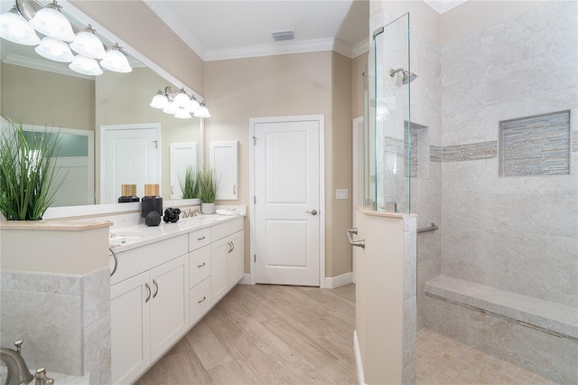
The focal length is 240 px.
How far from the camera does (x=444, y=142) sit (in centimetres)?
231

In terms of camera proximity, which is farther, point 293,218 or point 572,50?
point 293,218

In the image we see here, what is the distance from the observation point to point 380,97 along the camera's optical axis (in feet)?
4.52

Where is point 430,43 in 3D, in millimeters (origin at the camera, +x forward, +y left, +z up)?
(2225, -1289, 1354)

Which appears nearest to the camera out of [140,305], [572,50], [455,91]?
[140,305]

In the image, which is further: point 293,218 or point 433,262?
point 293,218

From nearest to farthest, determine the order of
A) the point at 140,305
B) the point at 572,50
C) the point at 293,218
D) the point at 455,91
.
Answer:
the point at 140,305 < the point at 572,50 < the point at 455,91 < the point at 293,218

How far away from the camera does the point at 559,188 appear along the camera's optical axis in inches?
69.9

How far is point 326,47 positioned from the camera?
9.61 ft

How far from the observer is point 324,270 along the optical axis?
9.68ft

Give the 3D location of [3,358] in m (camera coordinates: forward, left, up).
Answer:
(0.79, 0.92, -0.53)

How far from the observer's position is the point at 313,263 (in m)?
2.97

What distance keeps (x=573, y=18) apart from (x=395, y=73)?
155 centimetres

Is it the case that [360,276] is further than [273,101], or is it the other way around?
[273,101]

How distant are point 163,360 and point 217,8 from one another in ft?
10.1

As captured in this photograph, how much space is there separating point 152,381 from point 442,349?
2.05 metres

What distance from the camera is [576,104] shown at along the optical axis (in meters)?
1.70

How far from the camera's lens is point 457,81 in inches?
87.9

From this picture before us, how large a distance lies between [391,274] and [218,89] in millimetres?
2968

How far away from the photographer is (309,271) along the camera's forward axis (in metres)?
2.98

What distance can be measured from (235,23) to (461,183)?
2.80 metres

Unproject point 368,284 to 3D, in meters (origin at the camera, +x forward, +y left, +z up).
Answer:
(1.35, -0.44, -0.51)

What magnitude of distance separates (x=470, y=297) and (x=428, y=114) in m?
1.56
